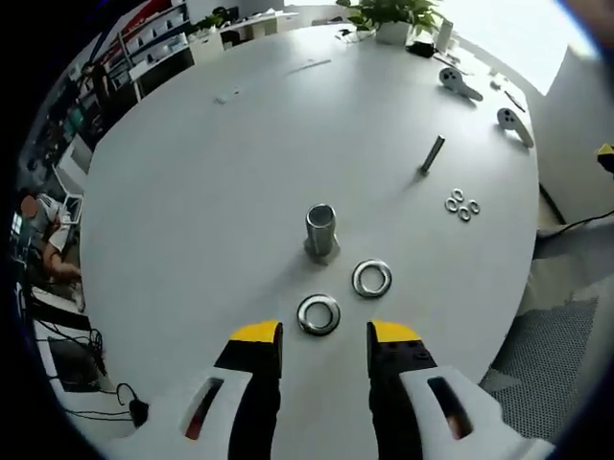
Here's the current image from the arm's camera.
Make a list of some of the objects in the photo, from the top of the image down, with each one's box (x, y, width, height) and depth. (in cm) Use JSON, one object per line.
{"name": "white desk", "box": [82, 26, 456, 434], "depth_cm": 20.8}
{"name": "small metal bolt", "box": [419, 135, 26, 40], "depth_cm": 16.7}
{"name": "metal ring", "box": [445, 197, 14, 16], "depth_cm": 19.9}
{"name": "metal ring", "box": [459, 206, 12, 16], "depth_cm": 19.6}
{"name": "metal ring", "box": [352, 260, 39, 38], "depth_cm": 17.3}
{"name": "metal ring", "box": [297, 294, 44, 42], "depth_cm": 16.1}

